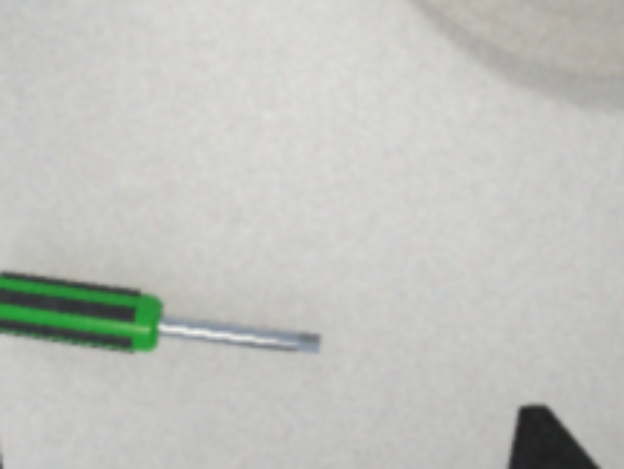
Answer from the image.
Out of the screwdriver at <113, 317> and the surface at <352, 441>, the one further from the camera is the surface at <352, 441>.
Measured from the camera, the surface at <550, 286> is 34.8 cm away.
As the crow flies, the screwdriver at <113, 317> to the surface at <461, 361> is 16.4 cm.
The surface at <567, 165> sits 33.1 cm from the camera.
As the crow flies, the surface at <550, 286> to the surface at <567, 165> is 5.8 cm.
